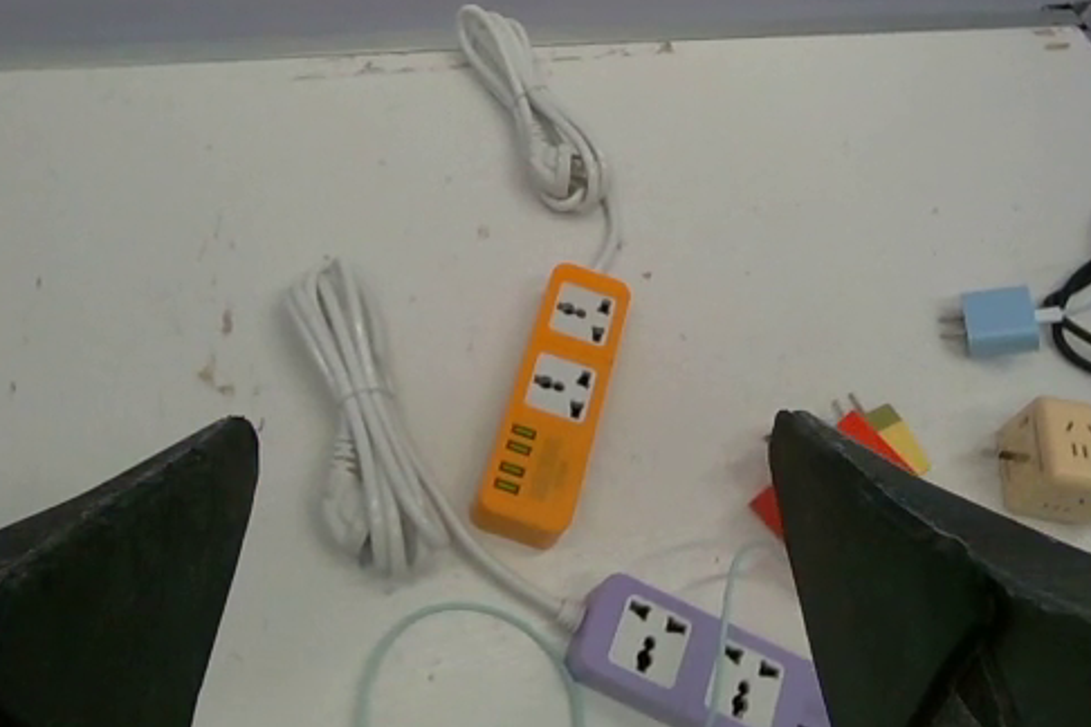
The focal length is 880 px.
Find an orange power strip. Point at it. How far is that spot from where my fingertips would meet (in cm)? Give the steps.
Where the fingertips would meet: pixel (516, 425), depth ≈ 14.8 cm
Orange power strip: pixel (528, 497), depth ≈ 43.8 cm
Ahead = object depth - fingertip depth = 43.8 - 14.8 = 29.0 cm
Right of the fingertips ≈ -1.0 cm
Down from the fingertips ≈ 8.4 cm
Total distance = √(ahead² + right² + down²) = √(29.0² + (-1.0)² + 8.4²) = 30.2 cm
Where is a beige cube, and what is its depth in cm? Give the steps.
Pixel: (1071, 454)
Edges: (1074, 402), (1074, 521)
Size in pixels = 521 - 402 = 119 px
Real size ≈ 7.2 cm
Distance from the camera = focal length × real size / size in pixels = 880 × 7.2 / 119 = 53.2 cm
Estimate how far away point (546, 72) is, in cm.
64.3
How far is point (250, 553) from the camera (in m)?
0.424
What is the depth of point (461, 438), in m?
0.479
